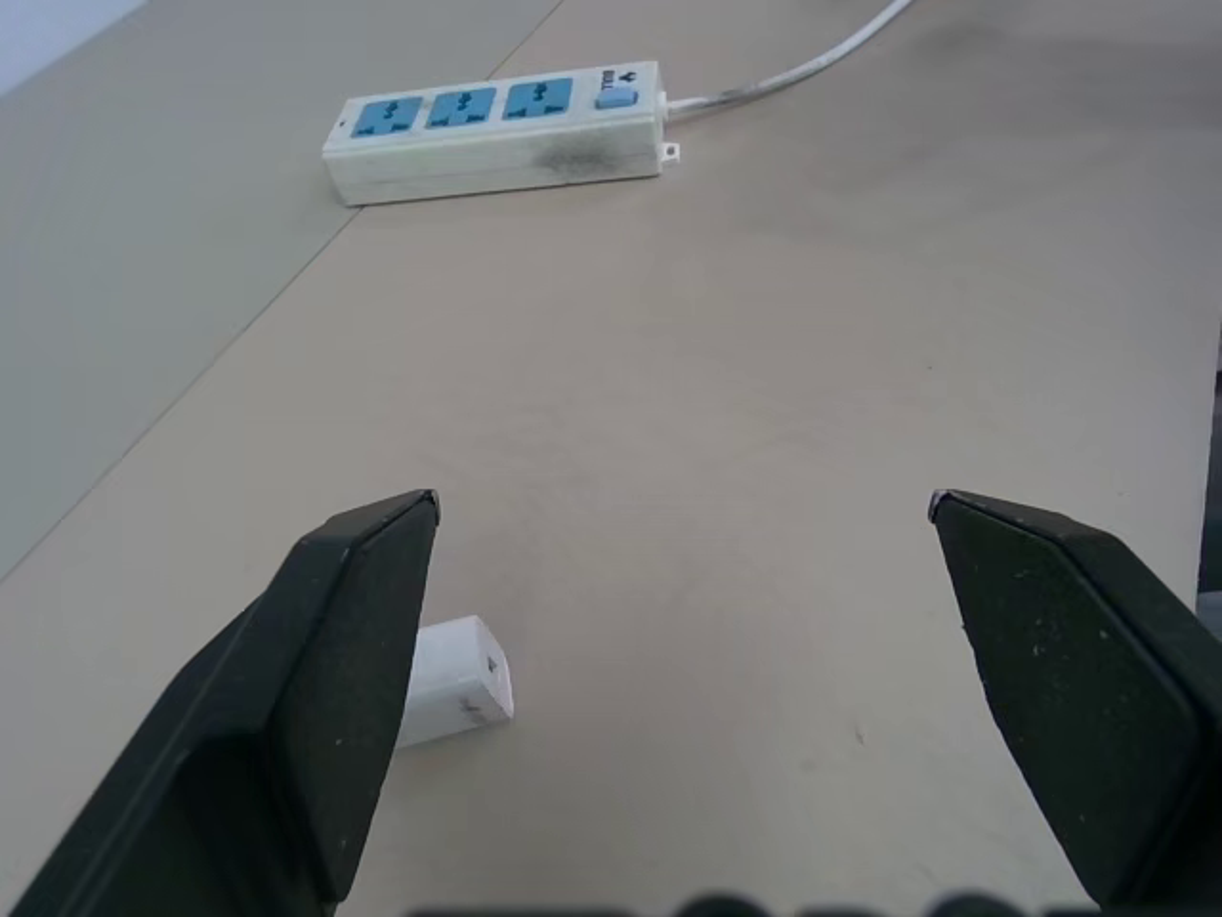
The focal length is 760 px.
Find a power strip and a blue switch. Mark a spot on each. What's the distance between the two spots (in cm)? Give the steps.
Power strip: at (569, 125), depth ~ 36.4 cm
Blue switch: at (617, 96), depth ~ 36.3 cm
Gap across the image ~ 2.7 cm
Depth gap = 36.4 - 36.3 = 0.1 cm
Total distance = sqrt(gap across the image**2 + depth gap**2) = sqrt(2.7**2 + 0.1**2) = 2.7 cm
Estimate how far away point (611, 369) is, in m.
0.31
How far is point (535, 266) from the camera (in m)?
0.35
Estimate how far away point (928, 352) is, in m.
0.29
